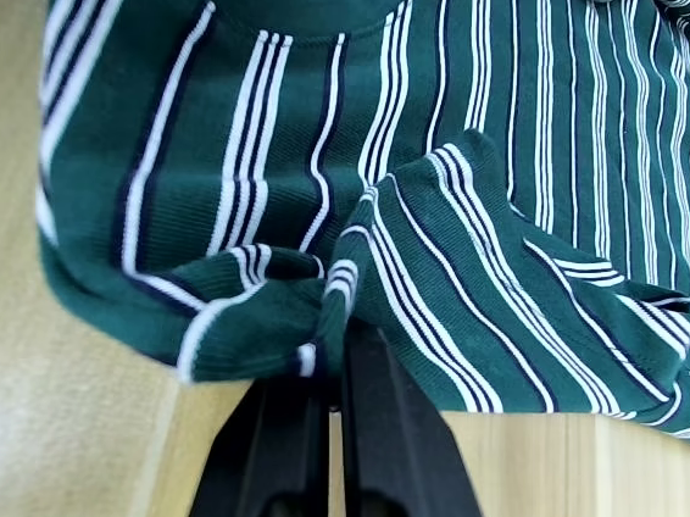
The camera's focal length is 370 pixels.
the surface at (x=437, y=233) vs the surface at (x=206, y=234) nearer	surface at (x=206, y=234)
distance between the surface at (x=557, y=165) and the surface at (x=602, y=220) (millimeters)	34
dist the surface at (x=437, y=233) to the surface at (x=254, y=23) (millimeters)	86
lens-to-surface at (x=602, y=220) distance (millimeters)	172
